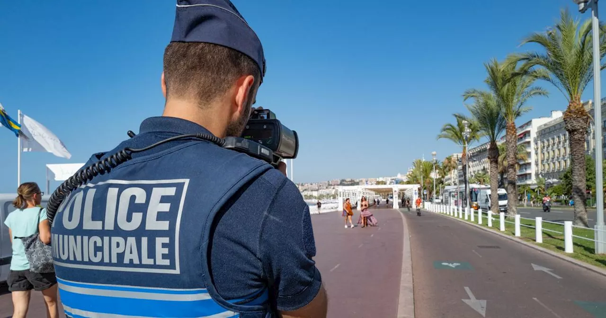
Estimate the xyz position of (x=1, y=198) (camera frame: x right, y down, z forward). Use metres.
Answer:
(-5.86, 0.77, 8.36)

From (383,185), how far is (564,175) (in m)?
23.3

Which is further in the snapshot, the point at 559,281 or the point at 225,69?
the point at 559,281

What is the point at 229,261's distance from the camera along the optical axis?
3.53 feet

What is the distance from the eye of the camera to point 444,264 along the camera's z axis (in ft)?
37.3

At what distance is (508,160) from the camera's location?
26.5m

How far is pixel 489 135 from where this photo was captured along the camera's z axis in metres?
29.4

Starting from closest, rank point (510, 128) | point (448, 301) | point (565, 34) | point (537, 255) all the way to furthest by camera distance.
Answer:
point (448, 301) → point (537, 255) → point (565, 34) → point (510, 128)

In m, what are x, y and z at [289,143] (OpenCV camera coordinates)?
(-0.06, -0.07, 1.90)

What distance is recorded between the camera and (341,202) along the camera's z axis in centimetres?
5634

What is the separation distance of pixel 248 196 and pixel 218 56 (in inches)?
18.0

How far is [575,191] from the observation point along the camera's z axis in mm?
17359

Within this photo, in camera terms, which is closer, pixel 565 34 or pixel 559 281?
pixel 559 281

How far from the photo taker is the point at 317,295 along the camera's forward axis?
3.91ft

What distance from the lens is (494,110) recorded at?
28.2 meters

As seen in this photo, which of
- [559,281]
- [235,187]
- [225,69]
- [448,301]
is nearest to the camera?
[235,187]

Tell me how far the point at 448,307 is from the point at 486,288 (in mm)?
1791

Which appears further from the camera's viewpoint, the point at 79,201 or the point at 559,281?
the point at 559,281

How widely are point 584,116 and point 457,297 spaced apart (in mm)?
13813

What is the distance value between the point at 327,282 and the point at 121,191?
8.18 meters

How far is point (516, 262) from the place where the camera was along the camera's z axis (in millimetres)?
11492

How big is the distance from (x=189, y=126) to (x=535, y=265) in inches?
472

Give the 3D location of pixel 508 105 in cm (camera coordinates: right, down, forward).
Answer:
(1222, -320, 2562)
